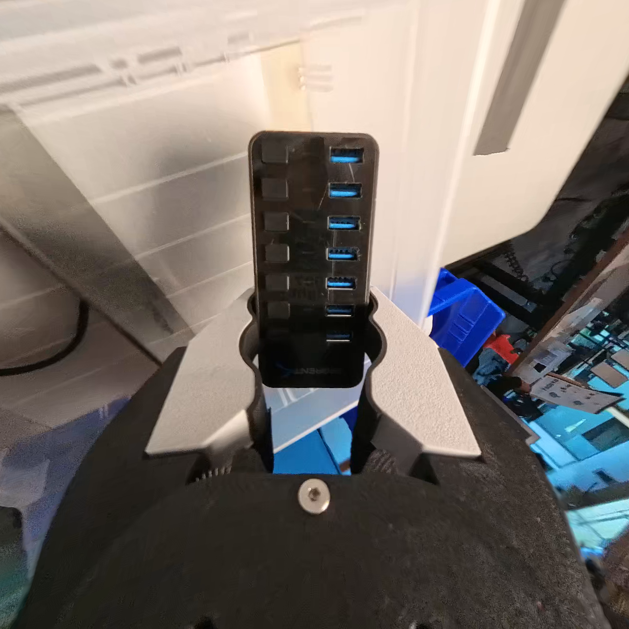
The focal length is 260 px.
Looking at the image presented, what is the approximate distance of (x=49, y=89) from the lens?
10.9cm

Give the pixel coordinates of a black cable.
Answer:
(55, 358)

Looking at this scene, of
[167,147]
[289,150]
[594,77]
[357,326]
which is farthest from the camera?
[594,77]

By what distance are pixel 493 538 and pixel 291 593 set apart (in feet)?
0.116

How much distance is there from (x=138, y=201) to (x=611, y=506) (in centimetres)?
769.0

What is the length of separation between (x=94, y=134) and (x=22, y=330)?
12.4cm

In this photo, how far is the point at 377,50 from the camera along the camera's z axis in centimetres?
15.3

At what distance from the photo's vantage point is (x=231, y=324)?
0.104 m

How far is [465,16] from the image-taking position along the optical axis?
0.243 ft

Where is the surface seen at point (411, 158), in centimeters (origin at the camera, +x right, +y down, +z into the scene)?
(4.3, -7.0, 11.9)

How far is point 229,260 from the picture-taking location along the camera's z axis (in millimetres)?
192

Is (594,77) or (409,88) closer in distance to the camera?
(409,88)

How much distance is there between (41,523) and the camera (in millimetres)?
176

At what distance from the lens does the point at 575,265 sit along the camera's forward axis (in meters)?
1.319

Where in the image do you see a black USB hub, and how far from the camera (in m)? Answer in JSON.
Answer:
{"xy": [311, 218], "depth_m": 0.105}

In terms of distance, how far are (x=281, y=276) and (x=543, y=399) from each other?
9.364 feet

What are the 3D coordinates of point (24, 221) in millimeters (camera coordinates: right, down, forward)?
(-104, -33, 94)

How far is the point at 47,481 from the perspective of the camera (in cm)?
19.1

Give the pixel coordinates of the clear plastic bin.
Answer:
(136, 142)
